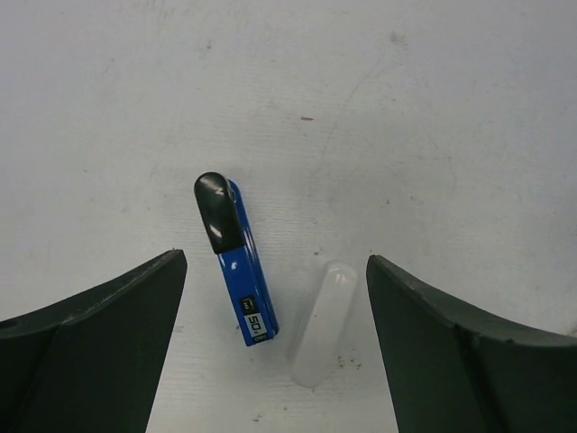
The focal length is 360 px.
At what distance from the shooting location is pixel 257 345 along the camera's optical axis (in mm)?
317

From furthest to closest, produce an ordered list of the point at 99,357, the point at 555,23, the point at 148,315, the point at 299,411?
the point at 555,23 > the point at 299,411 > the point at 148,315 > the point at 99,357

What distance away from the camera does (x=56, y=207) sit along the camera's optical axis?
0.328 m

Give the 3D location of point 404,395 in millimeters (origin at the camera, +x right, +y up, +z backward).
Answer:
(33, -50, -100)

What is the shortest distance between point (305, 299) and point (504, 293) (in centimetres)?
18.8

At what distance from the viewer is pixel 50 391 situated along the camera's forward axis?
0.067m

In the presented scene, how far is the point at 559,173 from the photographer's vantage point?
0.349 meters

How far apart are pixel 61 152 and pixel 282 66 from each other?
23.0 centimetres

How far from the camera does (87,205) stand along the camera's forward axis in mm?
329

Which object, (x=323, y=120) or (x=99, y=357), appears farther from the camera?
(x=323, y=120)

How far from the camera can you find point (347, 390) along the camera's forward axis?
31.4 cm

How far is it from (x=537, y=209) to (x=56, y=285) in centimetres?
46.1

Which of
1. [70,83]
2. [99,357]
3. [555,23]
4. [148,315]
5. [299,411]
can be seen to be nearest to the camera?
[99,357]

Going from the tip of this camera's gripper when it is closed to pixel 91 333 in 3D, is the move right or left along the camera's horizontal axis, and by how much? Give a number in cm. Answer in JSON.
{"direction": "left", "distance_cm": 3.9}

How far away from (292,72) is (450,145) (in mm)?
173

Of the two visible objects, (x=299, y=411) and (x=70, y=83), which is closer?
(x=299, y=411)

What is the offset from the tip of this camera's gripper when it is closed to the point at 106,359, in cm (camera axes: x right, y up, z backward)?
(-3.9, -1.7, 6.3)

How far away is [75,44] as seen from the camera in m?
0.351

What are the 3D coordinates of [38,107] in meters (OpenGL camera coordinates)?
(-0.242, 0.110, -0.341)

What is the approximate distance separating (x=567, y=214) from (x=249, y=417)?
14.10 inches

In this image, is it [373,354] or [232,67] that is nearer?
[373,354]

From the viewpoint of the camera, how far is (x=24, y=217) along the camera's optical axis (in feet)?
1.069

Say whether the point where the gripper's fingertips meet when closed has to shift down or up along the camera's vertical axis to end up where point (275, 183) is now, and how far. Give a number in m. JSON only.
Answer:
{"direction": "up", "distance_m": 0.052}

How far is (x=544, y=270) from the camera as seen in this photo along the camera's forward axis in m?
0.335

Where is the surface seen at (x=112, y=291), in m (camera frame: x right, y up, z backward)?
(-0.048, -0.020, -0.097)

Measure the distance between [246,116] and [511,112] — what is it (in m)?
0.268

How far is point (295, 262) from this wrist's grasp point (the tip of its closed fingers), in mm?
181
